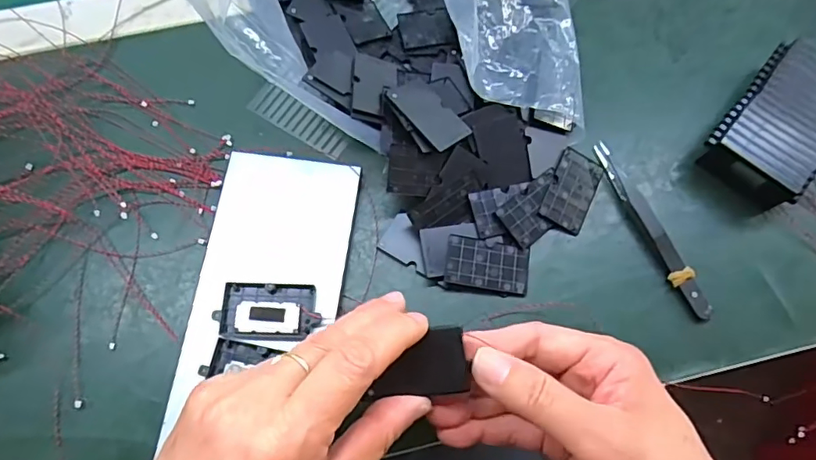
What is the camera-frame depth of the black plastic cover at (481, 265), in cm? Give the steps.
Edge pixels: (445, 258), (528, 272)
True size parallel to the image plane ≈ 4.9 cm
Size in pixels = √((528 − 445)² + (272 − 258)²) = 84 px
Focal length ≈ 530 px
Distance from the camera = focal length × true size / size in pixels = 530 × 4.9 / 84 = 30.9 cm
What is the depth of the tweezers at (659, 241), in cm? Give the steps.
Edge pixels: (593, 145), (708, 318)
True size parallel to the image plane ≈ 12.4 cm
Size in pixels = √((708 − 593)² + (318 − 145)²) = 208 px
Distance from the camera = focal length × true size / size in pixels = 530 × 12.4 / 208 = 31.6 cm
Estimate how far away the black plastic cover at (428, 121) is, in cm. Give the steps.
Edge pixels: (401, 85), (456, 143)
True size parallel to the image plane ≈ 4.7 cm
Size in pixels = √((456 − 401)² + (143 − 85)²) = 80 px
Distance from the camera = focal length × true size / size in pixels = 530 × 4.7 / 80 = 31.1 cm
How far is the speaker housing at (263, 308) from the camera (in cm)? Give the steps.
Edge pixels: (217, 312), (320, 315)
True size parallel to the image plane ≈ 5.8 cm
Size in pixels = √((320 − 217)² + (315 − 312)²) = 103 px
Distance from the camera = focal length × true size / size in pixels = 530 × 5.8 / 103 = 29.8 cm
